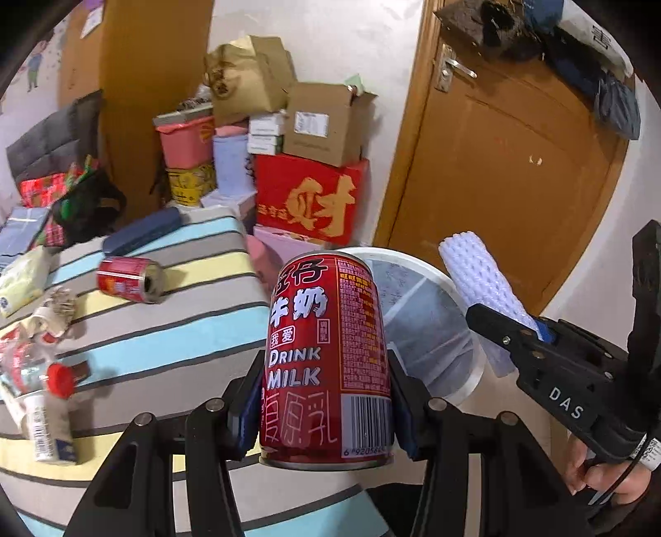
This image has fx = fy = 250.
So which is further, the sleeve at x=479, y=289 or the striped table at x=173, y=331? striped table
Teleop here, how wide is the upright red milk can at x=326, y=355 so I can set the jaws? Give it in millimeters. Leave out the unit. 45
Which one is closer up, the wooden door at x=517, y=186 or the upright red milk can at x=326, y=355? upright red milk can
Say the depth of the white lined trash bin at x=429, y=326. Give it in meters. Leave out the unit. 0.340
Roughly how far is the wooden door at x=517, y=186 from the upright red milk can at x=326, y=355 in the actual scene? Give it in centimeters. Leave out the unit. 92.8
